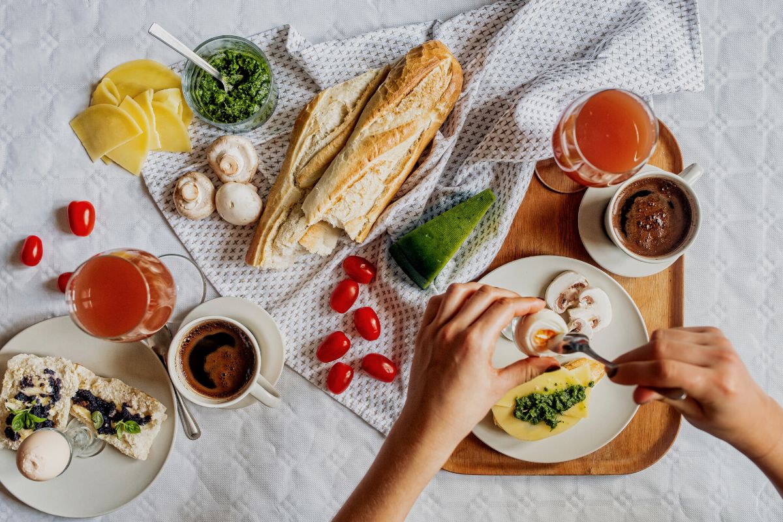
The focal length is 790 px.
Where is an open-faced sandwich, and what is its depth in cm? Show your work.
Position in the image: (548, 401)
Opposite edges: (500, 427), (603, 370)
Span in pixels = sqrt((603 - 500)^2 + (427 - 370)^2) = 118 px
Physical span ≈ 12.1 cm
Distance = focal length * physical span / span in pixels = 790 * 12.1 / 118 = 81.0 cm
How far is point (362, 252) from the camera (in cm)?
87.3
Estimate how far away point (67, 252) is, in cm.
87.9
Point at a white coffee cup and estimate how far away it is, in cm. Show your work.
Position in the image: (249, 389)
Opposite edges: (169, 346), (279, 399)
Span in pixels = sqrt((279 - 169)^2 + (399 - 346)^2) = 122 px
Physical span ≈ 12.5 cm
Distance = focal length * physical span / span in pixels = 790 * 12.5 / 122 = 80.9 cm
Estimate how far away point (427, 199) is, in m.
0.861
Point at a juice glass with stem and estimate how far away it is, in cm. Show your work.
Position in the image: (129, 293)
Opposite edges: (68, 305), (203, 279)
Span in pixels = sqrt((203 - 68)^2 + (305 - 279)^2) = 137 px
Physical span ≈ 13.1 cm
Distance = focal length * physical span / span in pixels = 790 * 13.1 / 137 = 75.5 cm
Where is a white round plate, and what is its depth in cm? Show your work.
Position in the image: (604, 342)
Opposite edges: (570, 259), (570, 459)
Span in pixels = 459 - 259 = 200 px
Physical span ≈ 21.1 cm
Distance = focal length * physical span / span in pixels = 790 * 21.1 / 200 = 83.3 cm
